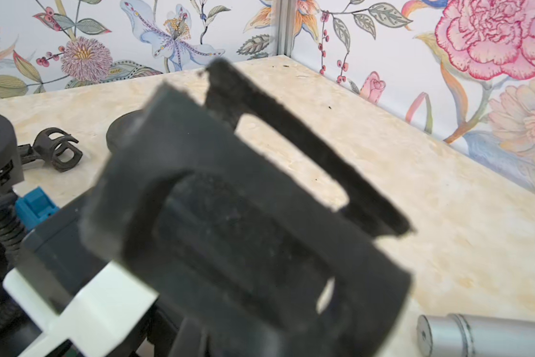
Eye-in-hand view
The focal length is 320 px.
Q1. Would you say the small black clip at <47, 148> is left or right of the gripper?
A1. left

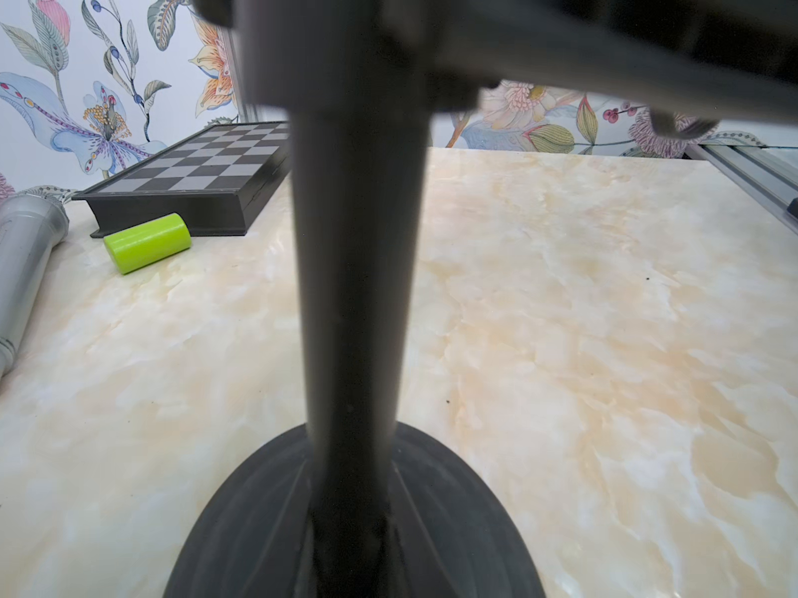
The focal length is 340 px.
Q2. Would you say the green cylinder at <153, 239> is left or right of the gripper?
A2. left

